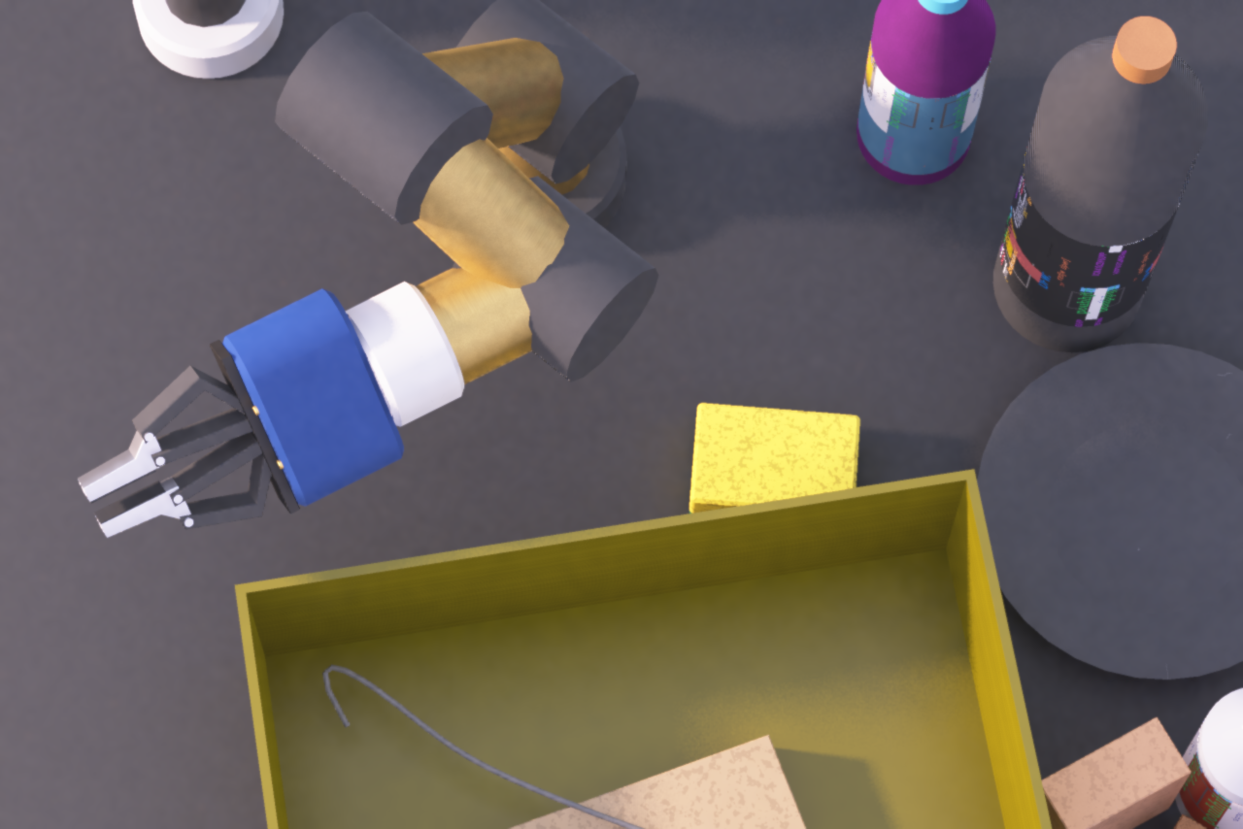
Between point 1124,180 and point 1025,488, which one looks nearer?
point 1124,180

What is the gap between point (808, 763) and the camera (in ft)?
6.414

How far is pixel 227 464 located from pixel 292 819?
230 millimetres

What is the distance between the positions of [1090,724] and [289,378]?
1.638 ft

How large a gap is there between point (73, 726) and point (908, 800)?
46.6 centimetres

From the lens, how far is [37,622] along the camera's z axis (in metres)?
1.983

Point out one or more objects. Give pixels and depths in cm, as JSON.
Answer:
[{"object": "bottle", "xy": [1099, 187], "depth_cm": 183.5}, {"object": "box", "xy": [1118, 782], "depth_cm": 187.3}]

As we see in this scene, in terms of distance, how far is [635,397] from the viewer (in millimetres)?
2034

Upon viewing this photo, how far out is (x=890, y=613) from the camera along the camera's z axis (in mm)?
1986

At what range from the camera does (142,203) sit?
6.807ft

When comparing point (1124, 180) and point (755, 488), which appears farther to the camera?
point (755, 488)

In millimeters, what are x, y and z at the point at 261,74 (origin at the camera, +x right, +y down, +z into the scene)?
(-215, -203, 2105)

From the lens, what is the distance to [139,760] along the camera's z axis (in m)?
1.955

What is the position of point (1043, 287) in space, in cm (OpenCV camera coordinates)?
(23.7, -7.1, 197.6)

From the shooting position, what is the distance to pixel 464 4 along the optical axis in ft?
6.964

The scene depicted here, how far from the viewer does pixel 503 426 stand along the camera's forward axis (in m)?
2.027

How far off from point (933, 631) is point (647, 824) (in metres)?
0.202
